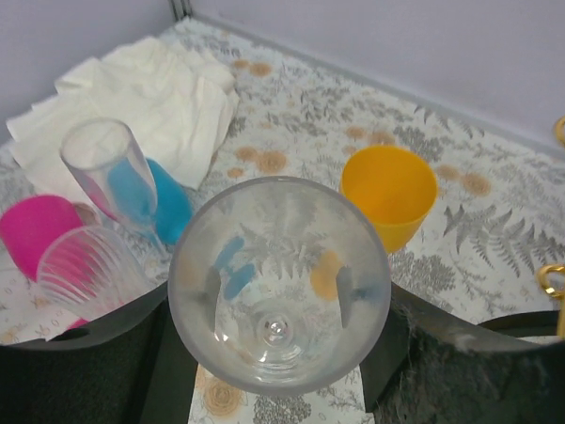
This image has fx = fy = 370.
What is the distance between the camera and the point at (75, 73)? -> 56.2 centimeters
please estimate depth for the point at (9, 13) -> 53.9 centimeters
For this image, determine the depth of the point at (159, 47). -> 57.9 centimeters
